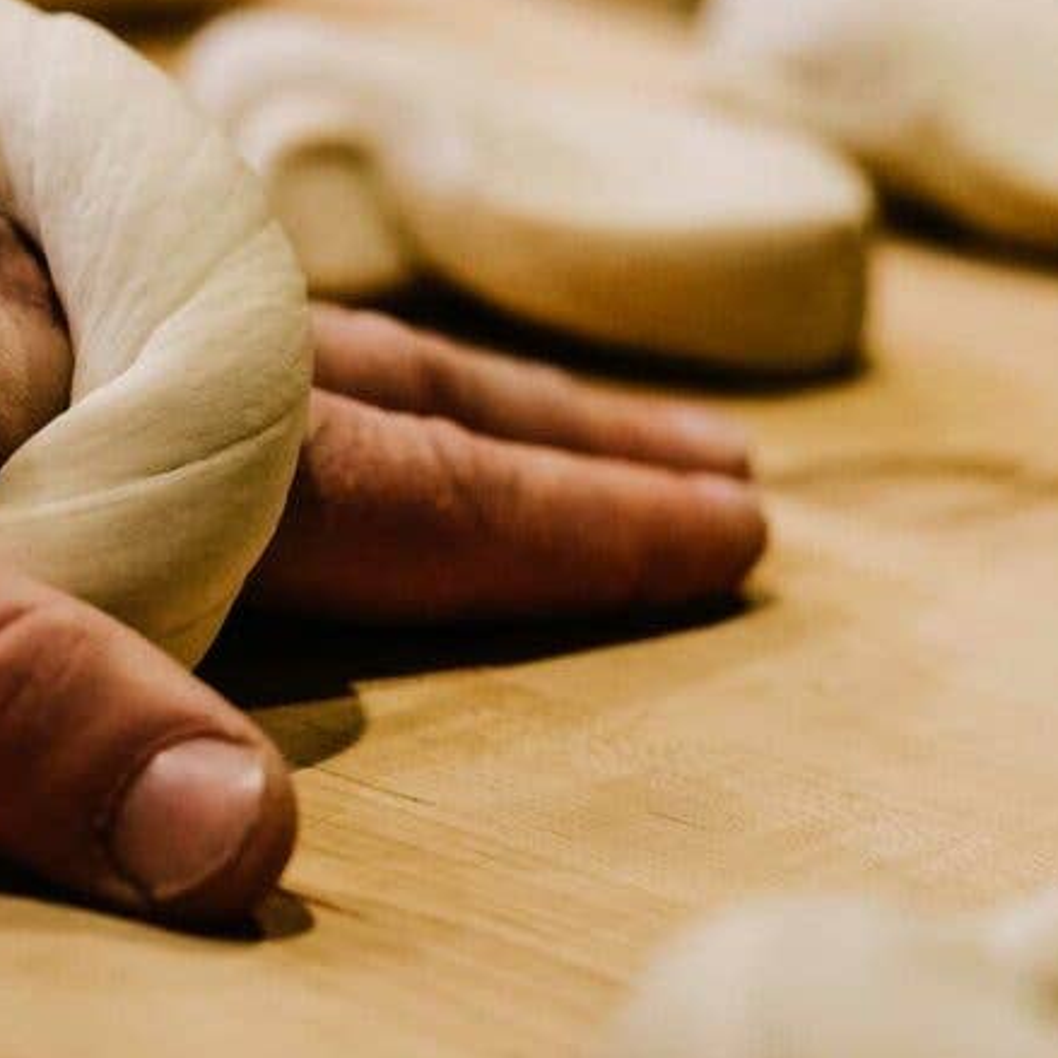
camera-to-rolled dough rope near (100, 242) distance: 17.6 inches
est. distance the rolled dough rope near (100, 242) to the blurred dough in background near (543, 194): 6.5 inches
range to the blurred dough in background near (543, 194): 23.5 inches
